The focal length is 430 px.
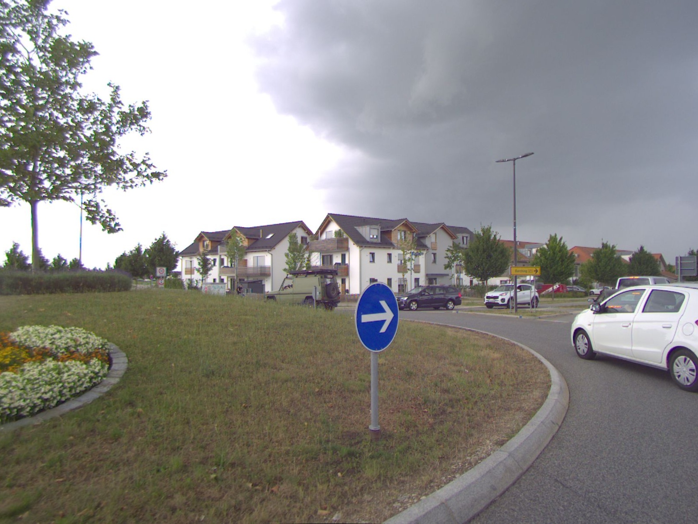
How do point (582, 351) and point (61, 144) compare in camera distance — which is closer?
point (582, 351)

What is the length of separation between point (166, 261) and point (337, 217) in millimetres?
20096

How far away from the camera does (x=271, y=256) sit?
56.0 metres

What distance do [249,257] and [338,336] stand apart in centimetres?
5244

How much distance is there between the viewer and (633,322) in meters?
7.13

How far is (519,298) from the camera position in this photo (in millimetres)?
29633

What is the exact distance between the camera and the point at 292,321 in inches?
320

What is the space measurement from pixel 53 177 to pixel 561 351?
38.1 feet

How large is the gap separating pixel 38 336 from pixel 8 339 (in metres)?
0.35

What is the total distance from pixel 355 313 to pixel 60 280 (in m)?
8.69

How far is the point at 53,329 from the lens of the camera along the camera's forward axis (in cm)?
498

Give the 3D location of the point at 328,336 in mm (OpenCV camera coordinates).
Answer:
(-366, 1236, 7457)

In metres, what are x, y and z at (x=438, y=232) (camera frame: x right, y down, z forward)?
(11.89, -3.72, 57.86)

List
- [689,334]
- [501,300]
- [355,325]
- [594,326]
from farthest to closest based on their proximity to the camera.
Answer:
[501,300] → [594,326] → [689,334] → [355,325]

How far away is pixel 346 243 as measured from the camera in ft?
167

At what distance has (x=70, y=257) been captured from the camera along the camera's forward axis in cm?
7557

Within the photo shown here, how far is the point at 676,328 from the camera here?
6303 millimetres

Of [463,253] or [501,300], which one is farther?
[463,253]

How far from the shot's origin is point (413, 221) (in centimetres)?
6154

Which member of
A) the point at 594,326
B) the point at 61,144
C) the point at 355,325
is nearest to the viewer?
the point at 355,325

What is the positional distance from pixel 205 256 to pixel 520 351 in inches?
1930

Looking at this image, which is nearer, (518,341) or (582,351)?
(582,351)

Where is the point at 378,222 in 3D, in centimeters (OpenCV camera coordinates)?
(377, -496, 5564)
